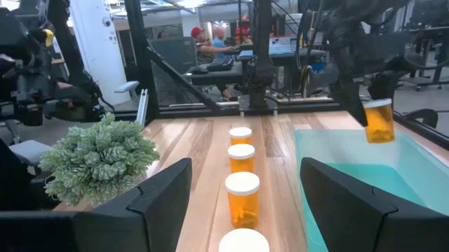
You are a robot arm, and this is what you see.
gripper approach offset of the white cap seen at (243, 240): 7 centimetres.
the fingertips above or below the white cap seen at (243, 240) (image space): Above.
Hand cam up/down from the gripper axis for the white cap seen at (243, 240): Down.
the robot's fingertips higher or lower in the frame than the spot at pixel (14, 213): Higher.
